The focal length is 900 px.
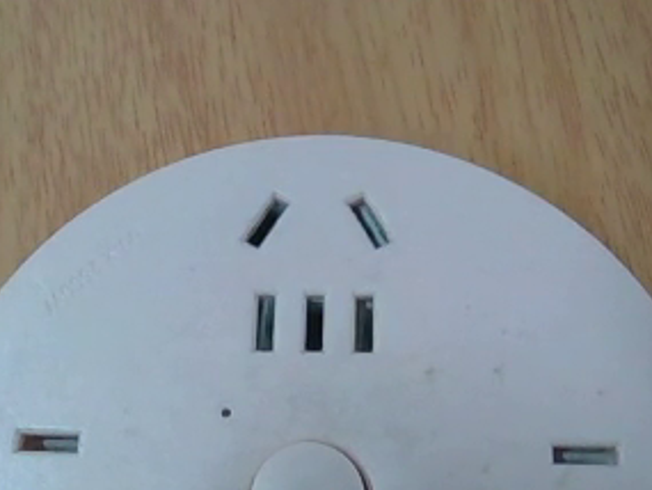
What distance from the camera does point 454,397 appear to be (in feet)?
0.363

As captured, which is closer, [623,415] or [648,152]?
[623,415]

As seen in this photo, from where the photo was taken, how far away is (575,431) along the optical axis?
0.108m

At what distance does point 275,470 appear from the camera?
0.107 metres

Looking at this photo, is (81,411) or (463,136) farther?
(463,136)

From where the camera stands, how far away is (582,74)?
0.163 metres

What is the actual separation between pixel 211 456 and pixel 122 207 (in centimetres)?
3.7

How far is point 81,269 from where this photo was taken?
0.391 feet

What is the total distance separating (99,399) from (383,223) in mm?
43

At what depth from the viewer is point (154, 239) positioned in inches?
4.75

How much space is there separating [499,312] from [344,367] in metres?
0.021

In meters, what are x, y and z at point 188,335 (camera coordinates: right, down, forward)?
(-0.018, 0.012, 0.115)

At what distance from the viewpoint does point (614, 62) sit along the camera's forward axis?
16.4 cm

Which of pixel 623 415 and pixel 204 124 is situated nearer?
pixel 623 415

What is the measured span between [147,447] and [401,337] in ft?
0.114

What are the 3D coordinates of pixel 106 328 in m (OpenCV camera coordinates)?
(-0.029, 0.011, 0.116)

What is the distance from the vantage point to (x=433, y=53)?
0.544 feet

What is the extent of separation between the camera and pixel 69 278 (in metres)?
0.119

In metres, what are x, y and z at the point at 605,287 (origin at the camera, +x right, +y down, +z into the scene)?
(0.035, 0.006, 0.116)

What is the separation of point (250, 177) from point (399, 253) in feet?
0.075

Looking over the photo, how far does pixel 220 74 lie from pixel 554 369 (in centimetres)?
8.5
